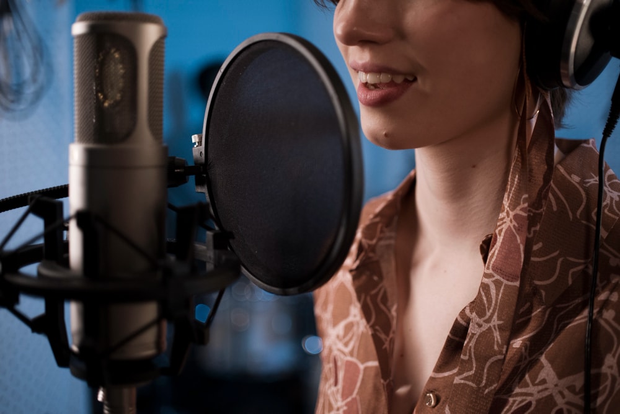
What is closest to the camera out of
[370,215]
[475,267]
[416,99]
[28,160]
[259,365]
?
[416,99]

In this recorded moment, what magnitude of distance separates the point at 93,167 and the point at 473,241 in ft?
2.50

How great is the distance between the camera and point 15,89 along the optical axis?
1606 millimetres

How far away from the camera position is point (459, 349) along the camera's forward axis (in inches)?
35.3

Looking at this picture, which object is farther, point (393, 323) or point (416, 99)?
point (393, 323)

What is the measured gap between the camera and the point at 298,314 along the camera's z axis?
2.39 m

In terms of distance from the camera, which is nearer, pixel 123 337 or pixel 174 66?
pixel 123 337

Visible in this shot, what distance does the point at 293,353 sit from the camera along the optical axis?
7.79ft

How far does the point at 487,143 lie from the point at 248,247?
0.53 m

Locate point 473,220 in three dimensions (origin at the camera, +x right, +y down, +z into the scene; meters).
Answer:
(0.28, 0.02, 1.02)

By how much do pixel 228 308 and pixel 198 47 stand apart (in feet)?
3.43

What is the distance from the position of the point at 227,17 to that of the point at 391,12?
66.1 inches

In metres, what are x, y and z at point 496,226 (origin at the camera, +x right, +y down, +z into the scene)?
(0.29, 0.03, 0.90)

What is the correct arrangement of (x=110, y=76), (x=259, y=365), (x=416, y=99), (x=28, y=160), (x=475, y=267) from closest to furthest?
(x=110, y=76) → (x=416, y=99) → (x=475, y=267) → (x=28, y=160) → (x=259, y=365)

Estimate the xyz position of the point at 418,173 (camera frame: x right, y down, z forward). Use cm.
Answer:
(21, -6, 113)

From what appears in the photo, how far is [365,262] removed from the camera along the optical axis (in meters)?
1.13

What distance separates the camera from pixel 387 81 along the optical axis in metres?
0.82

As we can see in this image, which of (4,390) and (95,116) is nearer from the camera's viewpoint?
(95,116)

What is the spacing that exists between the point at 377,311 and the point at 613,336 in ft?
1.28

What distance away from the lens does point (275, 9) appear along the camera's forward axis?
242 cm

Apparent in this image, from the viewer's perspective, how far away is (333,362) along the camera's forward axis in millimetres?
1147

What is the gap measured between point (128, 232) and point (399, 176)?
6.29 ft

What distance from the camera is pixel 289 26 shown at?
8.00ft
